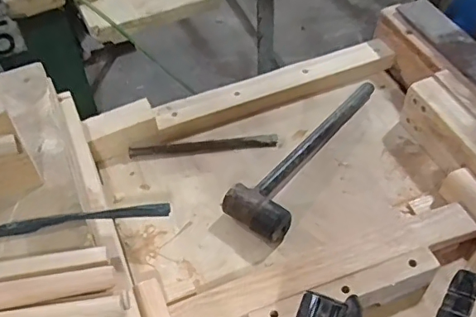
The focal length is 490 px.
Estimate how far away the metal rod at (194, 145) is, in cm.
74.9
